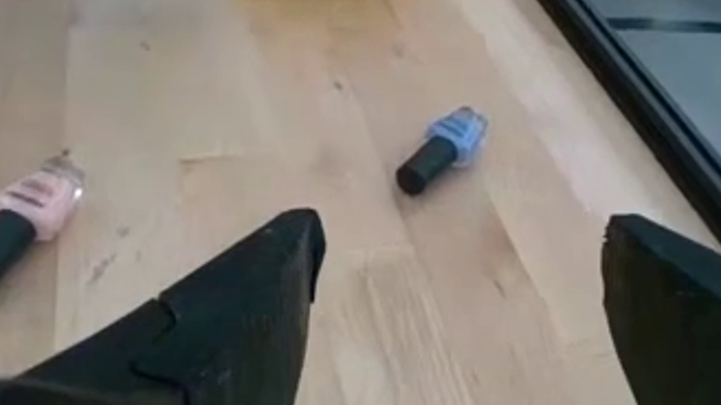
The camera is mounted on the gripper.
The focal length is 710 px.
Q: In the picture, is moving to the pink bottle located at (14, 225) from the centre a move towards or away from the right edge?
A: away from
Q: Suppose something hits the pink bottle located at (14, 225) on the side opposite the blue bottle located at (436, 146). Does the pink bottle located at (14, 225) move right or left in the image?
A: right
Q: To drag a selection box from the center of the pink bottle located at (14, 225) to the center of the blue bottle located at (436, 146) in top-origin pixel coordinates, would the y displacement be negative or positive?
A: negative
